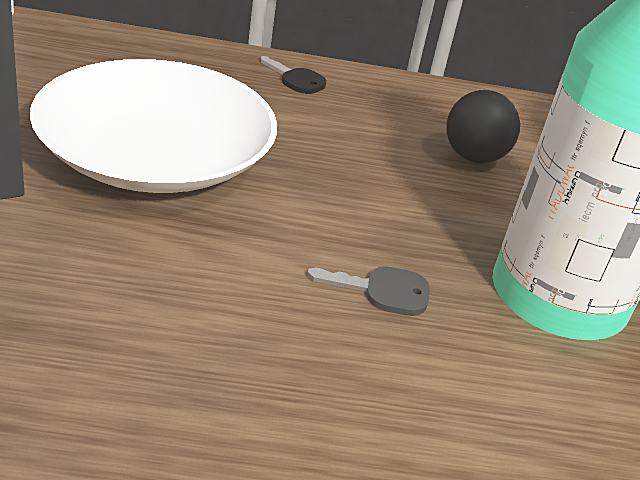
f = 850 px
Is the gap between the camera and the key seen at (383, 288) smaller than 0.7 m? True or false?
true
Please tell me whether the point at (322, 409) or the ball seen at (483, 126) is farther from the camera.
the ball seen at (483, 126)
Check which of the point at (505, 100) and the point at (629, 105) is farther from the camera.
the point at (505, 100)
For the log: distance between the bowl seen at (153, 124) and the key seen at (383, 288) in m?
0.161 m
For this image, is the point at (447, 161) less than 0.32 m away from the camera? True or false?
false
Distance between the ball seen at (483, 126) and the point at (447, 161) please
I need it in m.
0.032 m
The point at (73, 448) and the point at (546, 28): how much farther off is the second one in m?
2.508 m
Figure out whether the bowl seen at (153, 124) or the point at (21, 451) is nearer the camera.
the point at (21, 451)
